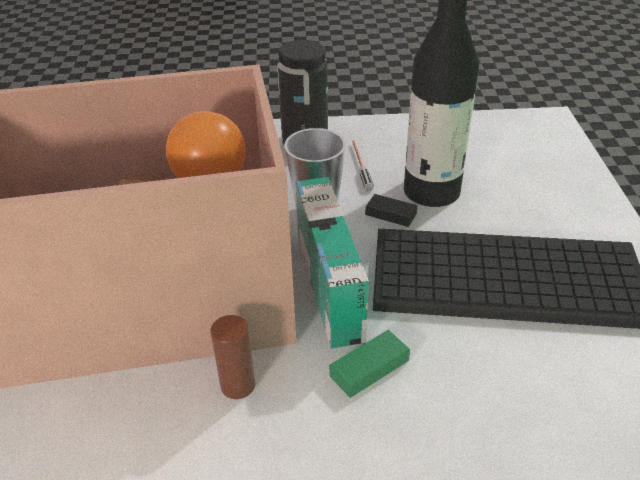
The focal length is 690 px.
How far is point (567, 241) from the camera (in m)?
0.81
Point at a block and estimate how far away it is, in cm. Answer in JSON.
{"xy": [391, 210], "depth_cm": 86.3}
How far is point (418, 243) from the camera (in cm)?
81.2
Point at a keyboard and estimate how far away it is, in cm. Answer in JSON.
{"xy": [507, 278], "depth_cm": 76.4}
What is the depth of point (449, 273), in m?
0.78
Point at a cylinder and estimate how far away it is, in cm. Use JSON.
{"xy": [233, 356], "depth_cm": 62.5}
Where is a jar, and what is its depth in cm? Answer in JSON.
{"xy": [302, 87], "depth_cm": 91.6}
